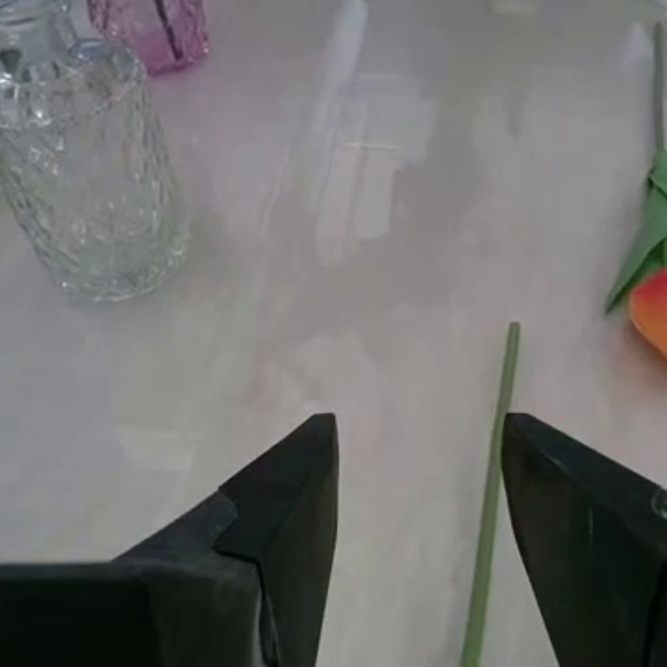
**Which way should the pink vase slide to get farther from the centre of the photo, right or left?
A: right
B: left**
B: left

**Suppose you stand behind the camera facing the same way. Which shoulder, right or left, is the pink vase closer to?
A: left
B: right**
A: left

